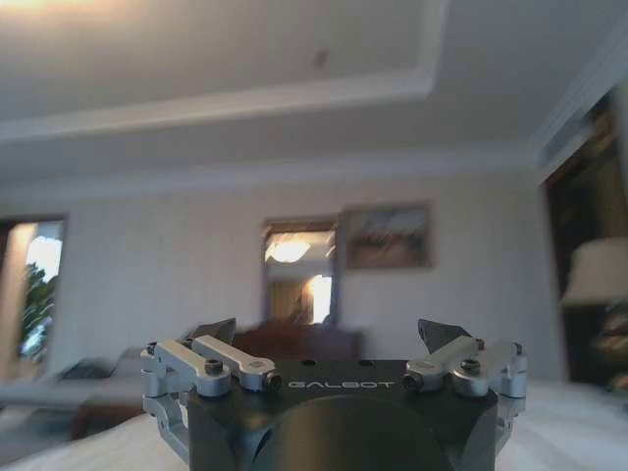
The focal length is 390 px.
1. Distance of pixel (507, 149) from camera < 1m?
no
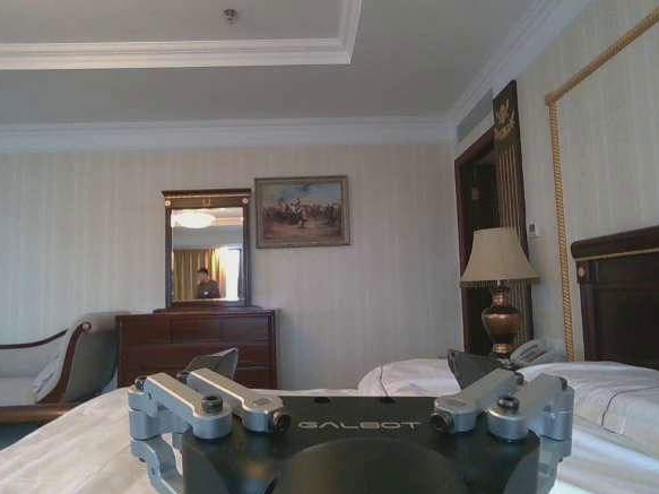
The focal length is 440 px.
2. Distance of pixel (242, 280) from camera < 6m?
yes
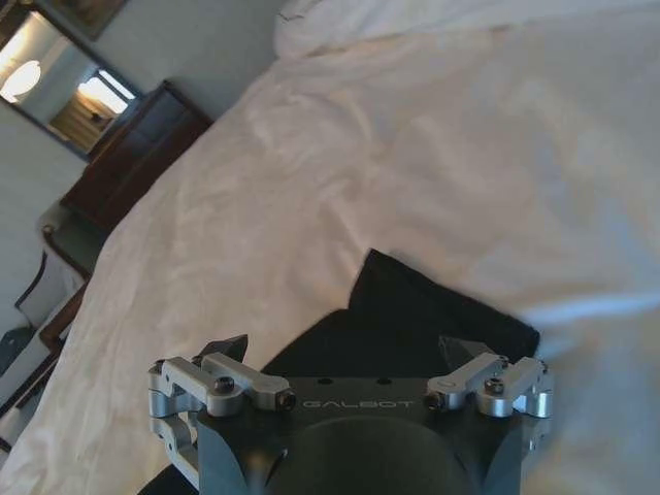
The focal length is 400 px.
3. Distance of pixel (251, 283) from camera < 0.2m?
no
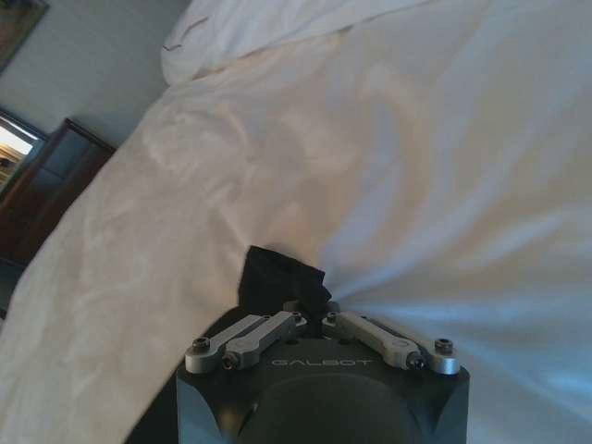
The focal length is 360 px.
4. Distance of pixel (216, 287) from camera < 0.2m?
no
